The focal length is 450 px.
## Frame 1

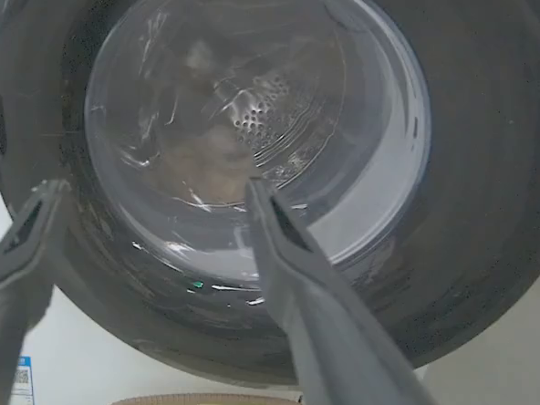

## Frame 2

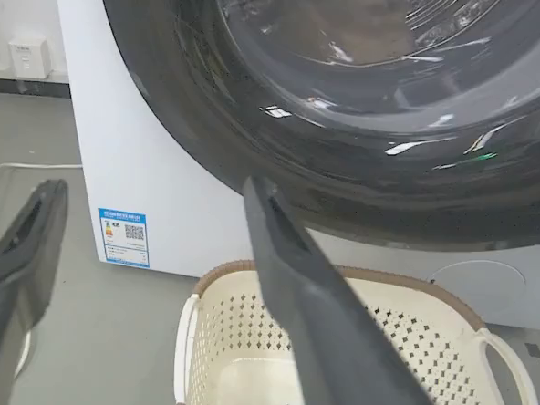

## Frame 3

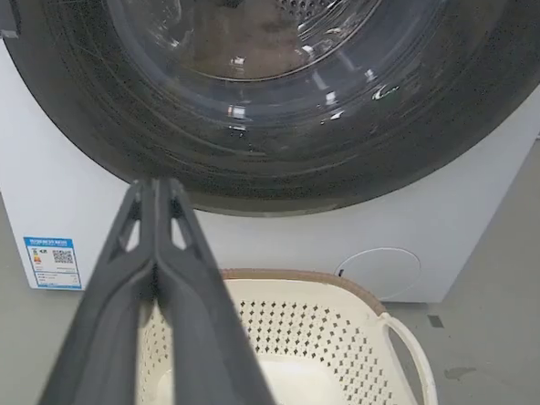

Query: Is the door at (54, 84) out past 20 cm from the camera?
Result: yes
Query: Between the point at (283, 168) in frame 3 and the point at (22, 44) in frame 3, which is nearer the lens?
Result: the point at (22, 44) in frame 3
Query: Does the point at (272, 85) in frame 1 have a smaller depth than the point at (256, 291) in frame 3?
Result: yes
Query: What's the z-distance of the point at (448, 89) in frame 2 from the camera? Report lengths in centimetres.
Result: ~47.4 cm
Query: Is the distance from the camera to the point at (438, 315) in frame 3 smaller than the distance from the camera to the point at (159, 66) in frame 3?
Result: no
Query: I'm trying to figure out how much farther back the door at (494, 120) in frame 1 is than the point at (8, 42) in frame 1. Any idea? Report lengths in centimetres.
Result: ~8.7 cm
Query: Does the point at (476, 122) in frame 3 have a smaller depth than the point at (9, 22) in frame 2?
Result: yes
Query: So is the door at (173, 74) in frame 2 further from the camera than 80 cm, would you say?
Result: no
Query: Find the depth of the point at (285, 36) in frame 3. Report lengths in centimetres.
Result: ~47.0 cm
